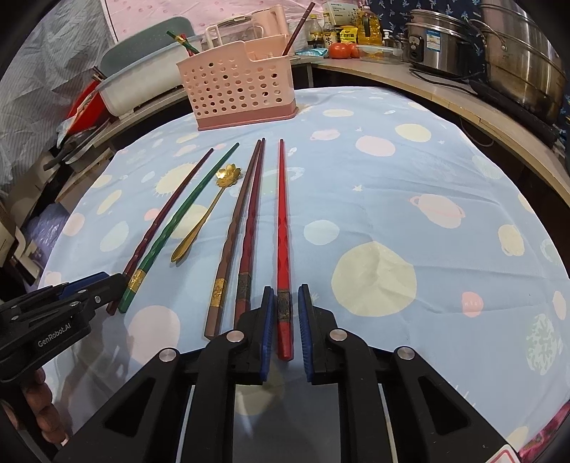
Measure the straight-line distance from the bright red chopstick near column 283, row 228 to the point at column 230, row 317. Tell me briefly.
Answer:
Roughly 0.073 m.
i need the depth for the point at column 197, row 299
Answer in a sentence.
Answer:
That's 0.137 m.
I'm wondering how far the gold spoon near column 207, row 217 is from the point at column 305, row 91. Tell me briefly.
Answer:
Roughly 0.421 m in a straight line.
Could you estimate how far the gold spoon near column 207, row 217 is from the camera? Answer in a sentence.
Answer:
It's 0.188 m away.
